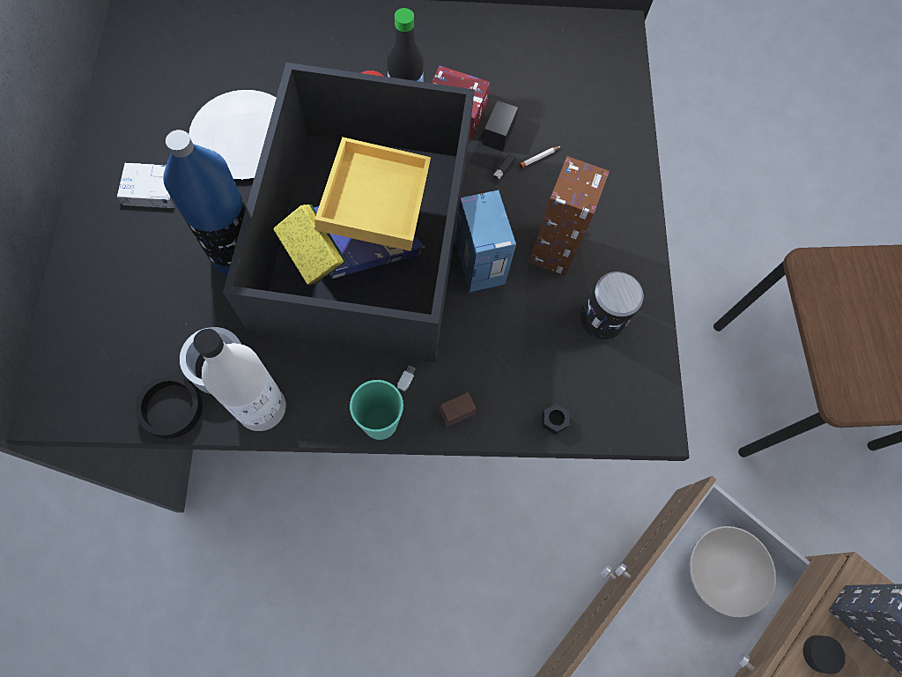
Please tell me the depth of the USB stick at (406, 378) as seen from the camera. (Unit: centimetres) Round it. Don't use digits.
one hundred ten centimetres
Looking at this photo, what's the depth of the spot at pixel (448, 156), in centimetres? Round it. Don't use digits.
one hundred twenty-six centimetres
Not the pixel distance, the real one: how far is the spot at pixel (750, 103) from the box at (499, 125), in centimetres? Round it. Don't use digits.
one hundred fifty-seven centimetres
